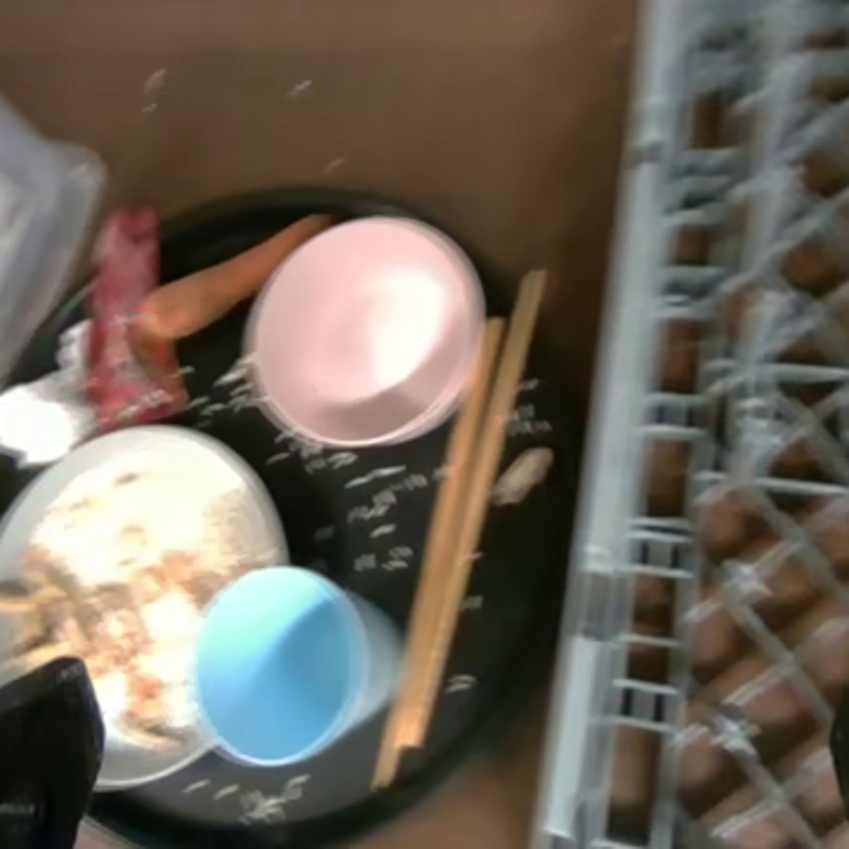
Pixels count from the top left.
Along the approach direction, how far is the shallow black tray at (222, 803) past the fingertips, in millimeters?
195 millimeters

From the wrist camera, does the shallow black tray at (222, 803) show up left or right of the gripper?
left

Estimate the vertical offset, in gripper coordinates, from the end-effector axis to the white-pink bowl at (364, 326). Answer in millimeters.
down by 59 millimeters

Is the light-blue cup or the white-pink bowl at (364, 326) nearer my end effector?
the light-blue cup

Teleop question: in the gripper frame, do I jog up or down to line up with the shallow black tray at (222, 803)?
down

